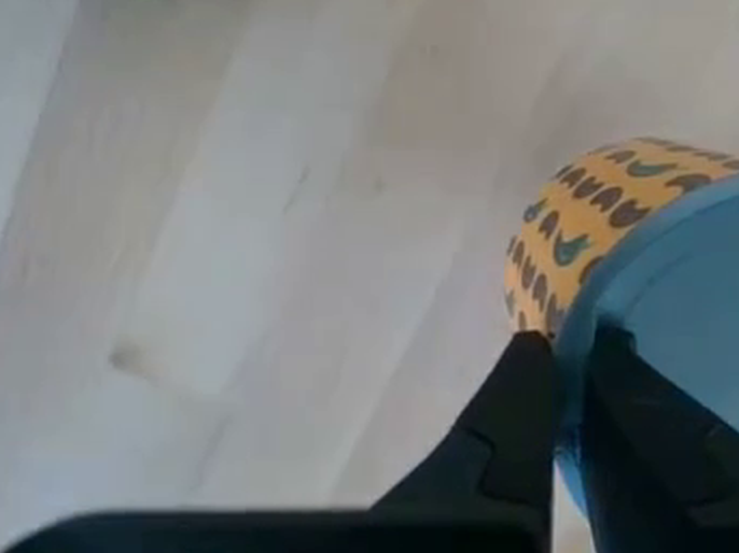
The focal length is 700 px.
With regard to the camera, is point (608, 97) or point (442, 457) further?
point (608, 97)

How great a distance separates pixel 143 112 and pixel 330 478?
15.0cm

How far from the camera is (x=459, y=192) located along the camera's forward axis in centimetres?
23.8

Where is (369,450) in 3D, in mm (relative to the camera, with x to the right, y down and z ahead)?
(1, 67, 275)

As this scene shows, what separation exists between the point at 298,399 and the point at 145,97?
11.8 centimetres

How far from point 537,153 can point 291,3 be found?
0.302 ft

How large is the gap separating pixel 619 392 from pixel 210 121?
0.189 metres

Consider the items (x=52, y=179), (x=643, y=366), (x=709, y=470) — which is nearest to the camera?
(x=709, y=470)

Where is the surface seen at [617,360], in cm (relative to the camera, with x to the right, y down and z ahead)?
(3.4, 1.1, 9.1)

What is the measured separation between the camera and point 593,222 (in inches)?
4.08

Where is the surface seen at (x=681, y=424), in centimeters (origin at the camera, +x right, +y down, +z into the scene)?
(3.4, 1.6, 7.1)

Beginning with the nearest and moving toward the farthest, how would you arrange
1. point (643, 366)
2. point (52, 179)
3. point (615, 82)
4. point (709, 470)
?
point (709, 470) < point (643, 366) < point (615, 82) < point (52, 179)

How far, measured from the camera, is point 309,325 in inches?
10.24

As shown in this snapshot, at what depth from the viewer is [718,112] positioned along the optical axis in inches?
8.62

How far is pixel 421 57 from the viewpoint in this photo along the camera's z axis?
22.4 cm

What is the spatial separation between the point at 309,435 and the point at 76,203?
116mm

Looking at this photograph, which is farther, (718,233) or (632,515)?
(718,233)

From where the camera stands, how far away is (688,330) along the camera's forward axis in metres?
0.106

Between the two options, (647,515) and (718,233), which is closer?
(647,515)

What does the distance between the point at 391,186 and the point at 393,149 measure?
0.013 meters

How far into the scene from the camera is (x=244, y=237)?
0.251 m

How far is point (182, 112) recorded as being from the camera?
0.784 ft

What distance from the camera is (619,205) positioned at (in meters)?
0.101
